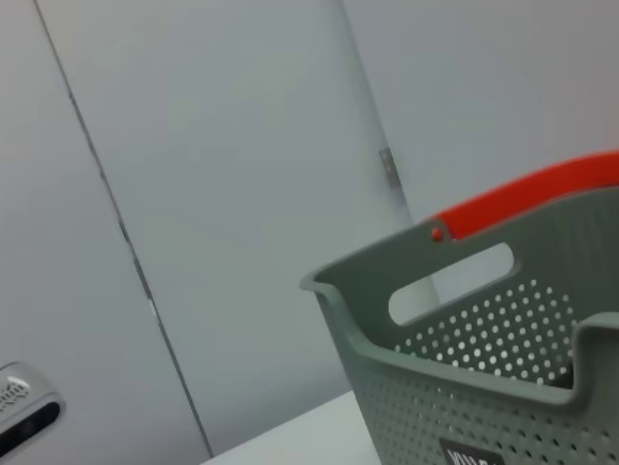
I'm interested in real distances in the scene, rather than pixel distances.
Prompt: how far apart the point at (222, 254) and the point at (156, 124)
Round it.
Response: 16 cm

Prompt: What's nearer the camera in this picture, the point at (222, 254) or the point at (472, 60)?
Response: the point at (472, 60)

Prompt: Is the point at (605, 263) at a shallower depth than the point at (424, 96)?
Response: yes

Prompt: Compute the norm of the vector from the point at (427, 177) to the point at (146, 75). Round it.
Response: 32 cm

